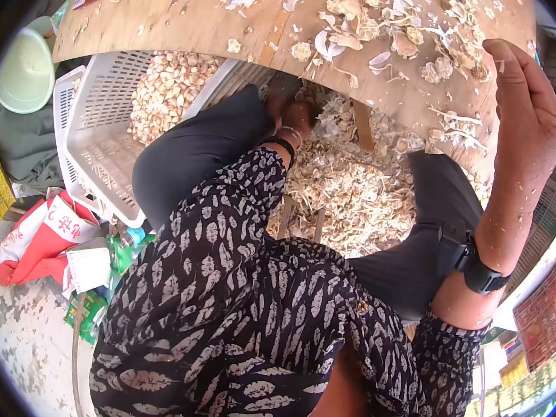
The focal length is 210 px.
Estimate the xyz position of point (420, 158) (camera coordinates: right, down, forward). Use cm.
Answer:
(29.9, -10.7, 36.8)

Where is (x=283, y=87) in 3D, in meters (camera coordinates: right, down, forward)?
(0.011, -0.324, 0.508)

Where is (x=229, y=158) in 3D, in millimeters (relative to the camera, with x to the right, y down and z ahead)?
(-71, -73, 300)

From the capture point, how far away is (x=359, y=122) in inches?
13.14

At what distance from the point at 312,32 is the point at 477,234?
0.254 m

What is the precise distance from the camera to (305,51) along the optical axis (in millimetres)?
156

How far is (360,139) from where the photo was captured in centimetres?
34.9

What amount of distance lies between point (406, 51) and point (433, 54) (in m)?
0.034

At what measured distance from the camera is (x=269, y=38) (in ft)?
0.515

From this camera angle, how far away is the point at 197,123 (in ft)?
1.017

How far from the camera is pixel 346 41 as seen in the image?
140 mm

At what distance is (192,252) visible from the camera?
0.483 ft

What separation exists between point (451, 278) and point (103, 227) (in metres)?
1.219

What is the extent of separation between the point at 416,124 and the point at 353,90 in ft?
0.241

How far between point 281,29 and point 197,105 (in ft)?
0.639

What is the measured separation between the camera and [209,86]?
28.3 centimetres

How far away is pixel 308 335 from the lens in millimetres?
136
